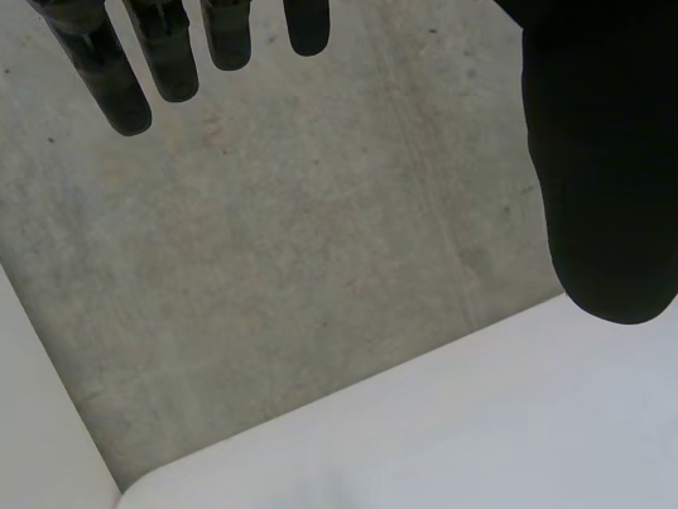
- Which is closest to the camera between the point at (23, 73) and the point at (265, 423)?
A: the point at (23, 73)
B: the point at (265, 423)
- A: the point at (23, 73)
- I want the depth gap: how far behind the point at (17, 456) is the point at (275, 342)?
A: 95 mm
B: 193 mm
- B: 193 mm
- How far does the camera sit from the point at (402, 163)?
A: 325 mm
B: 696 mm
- B: 696 mm
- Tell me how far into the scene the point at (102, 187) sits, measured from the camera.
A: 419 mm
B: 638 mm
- B: 638 mm
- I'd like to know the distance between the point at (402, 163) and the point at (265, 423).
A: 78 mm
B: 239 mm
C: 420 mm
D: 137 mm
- C: 420 mm
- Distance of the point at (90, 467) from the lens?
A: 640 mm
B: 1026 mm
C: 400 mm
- A: 640 mm
